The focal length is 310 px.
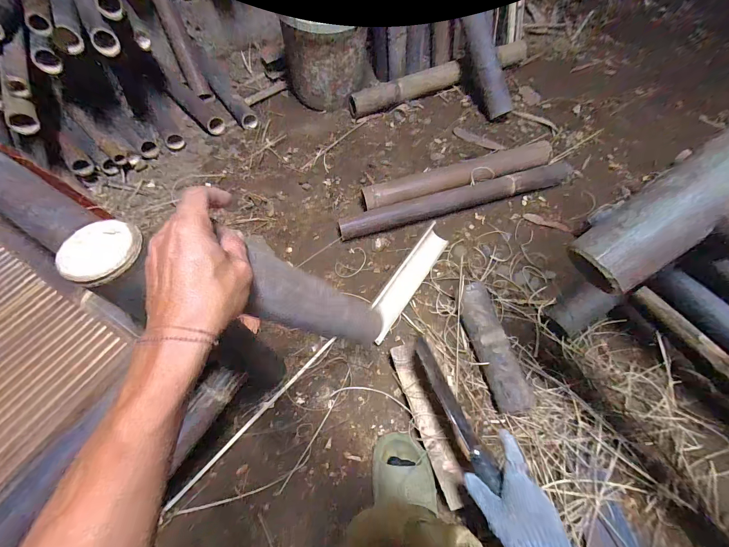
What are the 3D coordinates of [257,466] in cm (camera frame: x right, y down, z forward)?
(-20.9, 37.8, 61.2)

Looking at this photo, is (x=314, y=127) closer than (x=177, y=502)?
No

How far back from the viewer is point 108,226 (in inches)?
11.90

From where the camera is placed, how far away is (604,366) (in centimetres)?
64.8

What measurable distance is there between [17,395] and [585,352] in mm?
934

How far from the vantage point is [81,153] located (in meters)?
0.948

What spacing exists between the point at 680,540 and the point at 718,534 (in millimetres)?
68

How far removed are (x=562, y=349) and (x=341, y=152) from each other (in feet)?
2.809

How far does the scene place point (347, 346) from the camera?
721mm

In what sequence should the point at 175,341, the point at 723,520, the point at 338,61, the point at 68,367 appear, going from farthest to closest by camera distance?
the point at 338,61
the point at 723,520
the point at 68,367
the point at 175,341

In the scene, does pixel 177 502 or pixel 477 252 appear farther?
pixel 477 252

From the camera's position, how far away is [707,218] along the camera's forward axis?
28.6cm

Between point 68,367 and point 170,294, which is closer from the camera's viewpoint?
point 170,294

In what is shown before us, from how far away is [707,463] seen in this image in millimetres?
567

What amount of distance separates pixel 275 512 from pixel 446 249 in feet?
2.241

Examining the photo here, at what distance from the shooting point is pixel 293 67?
1.093 meters

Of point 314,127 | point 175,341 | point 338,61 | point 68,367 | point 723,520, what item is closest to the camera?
point 175,341

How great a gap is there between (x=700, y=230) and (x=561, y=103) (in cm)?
106.4

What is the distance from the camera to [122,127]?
1.071 meters

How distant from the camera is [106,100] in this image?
1128 millimetres

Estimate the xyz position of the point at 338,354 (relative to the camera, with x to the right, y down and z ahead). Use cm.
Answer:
(-5.9, 18.5, 71.2)

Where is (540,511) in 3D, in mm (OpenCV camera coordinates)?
(226, 305, 401)

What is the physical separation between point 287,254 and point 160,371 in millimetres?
685
